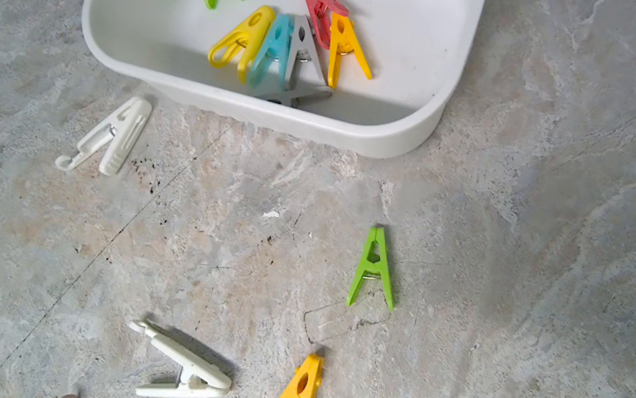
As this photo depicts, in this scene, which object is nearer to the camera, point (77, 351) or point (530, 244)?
point (530, 244)

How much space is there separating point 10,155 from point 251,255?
0.216 meters

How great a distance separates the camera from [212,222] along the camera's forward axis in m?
0.285

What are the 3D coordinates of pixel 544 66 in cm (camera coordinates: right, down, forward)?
(15.6, -8.4, 25.5)

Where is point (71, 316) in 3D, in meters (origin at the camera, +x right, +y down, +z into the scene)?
(-0.168, 0.076, 0.292)

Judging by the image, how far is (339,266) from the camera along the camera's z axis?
0.837 ft

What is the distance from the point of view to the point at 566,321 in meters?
0.214

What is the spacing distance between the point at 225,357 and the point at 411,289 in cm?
12.7

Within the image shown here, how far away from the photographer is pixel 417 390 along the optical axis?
225mm

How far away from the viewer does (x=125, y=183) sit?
1.014ft

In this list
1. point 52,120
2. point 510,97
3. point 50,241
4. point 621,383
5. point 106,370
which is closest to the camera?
point 621,383

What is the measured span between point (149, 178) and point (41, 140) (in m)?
0.102

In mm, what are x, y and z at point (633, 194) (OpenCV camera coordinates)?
(196, -2, 221)

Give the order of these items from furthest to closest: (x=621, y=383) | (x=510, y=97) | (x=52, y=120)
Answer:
(x=52, y=120) > (x=510, y=97) > (x=621, y=383)

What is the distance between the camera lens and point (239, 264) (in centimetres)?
27.2

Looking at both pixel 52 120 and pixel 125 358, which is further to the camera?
pixel 52 120

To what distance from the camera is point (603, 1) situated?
0.256 metres

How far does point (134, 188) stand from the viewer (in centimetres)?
30.7

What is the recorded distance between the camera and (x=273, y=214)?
0.276 m

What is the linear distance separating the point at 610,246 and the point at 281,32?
0.260m

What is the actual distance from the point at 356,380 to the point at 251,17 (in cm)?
25.1

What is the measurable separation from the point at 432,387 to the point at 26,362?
0.899ft

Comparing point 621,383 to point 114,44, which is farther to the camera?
point 114,44
